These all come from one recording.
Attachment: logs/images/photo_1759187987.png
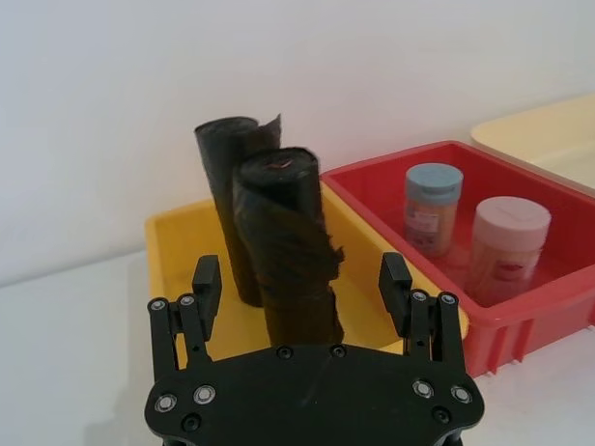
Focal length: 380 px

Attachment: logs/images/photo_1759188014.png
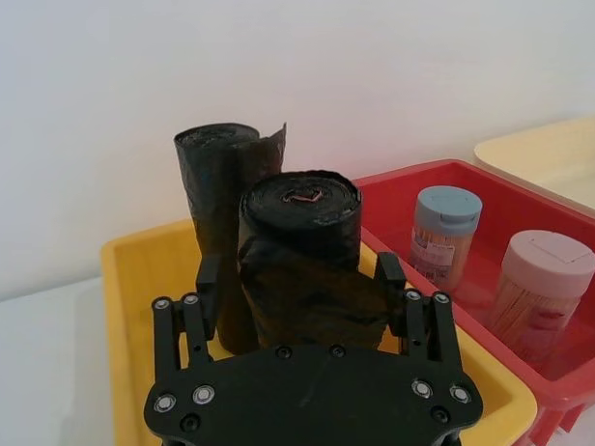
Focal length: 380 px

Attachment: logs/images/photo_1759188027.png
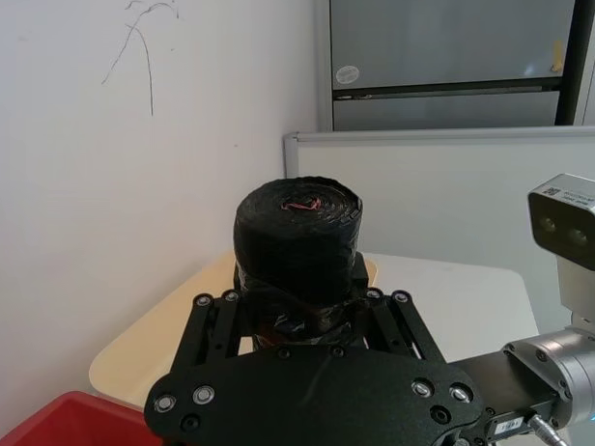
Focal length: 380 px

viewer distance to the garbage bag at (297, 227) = 14.3 cm
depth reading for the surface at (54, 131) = 38.3 cm
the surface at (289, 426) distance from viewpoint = 10.3 cm
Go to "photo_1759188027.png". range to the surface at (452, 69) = 109.9 cm
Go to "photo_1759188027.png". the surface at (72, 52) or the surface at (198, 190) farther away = the surface at (198, 190)
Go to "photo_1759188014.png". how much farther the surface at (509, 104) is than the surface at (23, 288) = 17.8 cm
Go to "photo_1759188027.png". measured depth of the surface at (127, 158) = 47.9 cm
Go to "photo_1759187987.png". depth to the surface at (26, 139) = 33.2 cm
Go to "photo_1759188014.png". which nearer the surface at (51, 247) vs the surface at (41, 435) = the surface at (41, 435)
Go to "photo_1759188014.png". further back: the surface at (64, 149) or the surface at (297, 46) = the surface at (297, 46)
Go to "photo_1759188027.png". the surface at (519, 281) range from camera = 75.9 cm
